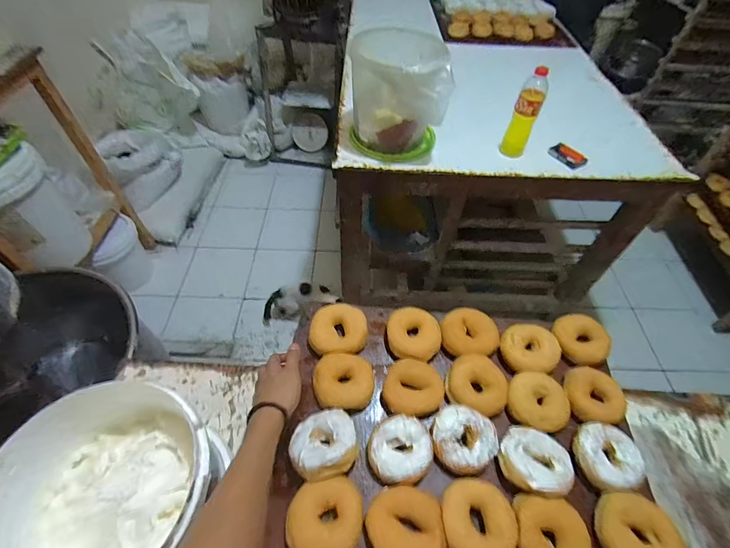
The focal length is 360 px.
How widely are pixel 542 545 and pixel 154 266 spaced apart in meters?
1.905

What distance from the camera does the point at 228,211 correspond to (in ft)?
7.103

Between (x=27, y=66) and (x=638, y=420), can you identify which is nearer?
(x=638, y=420)

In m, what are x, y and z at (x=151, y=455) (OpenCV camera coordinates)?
(-0.276, 0.235, 0.469)

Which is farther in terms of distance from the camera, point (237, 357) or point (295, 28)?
point (295, 28)

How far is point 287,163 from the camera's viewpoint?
2.414m

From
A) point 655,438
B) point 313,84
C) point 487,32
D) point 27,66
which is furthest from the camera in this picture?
point 313,84

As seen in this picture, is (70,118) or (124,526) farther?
(70,118)

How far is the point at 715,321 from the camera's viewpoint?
1770 millimetres

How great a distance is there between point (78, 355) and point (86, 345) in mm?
35

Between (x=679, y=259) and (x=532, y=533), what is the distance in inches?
85.82

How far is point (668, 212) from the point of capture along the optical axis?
206.7 centimetres

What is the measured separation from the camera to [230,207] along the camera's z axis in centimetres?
218.1

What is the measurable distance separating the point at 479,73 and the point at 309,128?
1.149m

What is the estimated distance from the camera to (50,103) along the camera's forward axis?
132.1cm

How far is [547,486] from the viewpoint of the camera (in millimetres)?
496

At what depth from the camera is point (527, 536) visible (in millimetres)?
481

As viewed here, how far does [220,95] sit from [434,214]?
1.719m

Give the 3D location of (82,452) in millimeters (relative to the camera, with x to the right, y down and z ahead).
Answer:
(-378, 238, 484)

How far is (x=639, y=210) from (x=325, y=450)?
48.14 inches

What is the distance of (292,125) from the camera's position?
8.181ft

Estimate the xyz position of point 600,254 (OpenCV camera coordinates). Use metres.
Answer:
(0.891, -0.074, 1.367)

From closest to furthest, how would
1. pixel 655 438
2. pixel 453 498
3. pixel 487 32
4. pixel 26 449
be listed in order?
pixel 26 449, pixel 453 498, pixel 655 438, pixel 487 32
